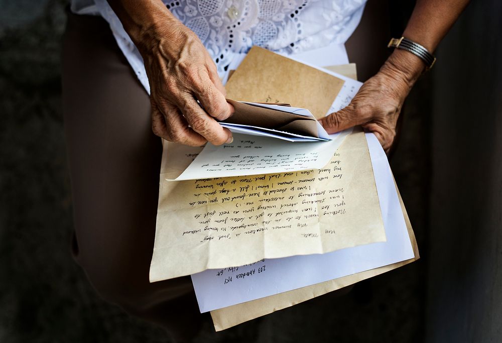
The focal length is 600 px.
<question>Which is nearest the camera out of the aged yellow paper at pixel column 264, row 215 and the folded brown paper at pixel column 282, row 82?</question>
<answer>the aged yellow paper</answer>
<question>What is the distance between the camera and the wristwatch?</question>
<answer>62.4 cm</answer>
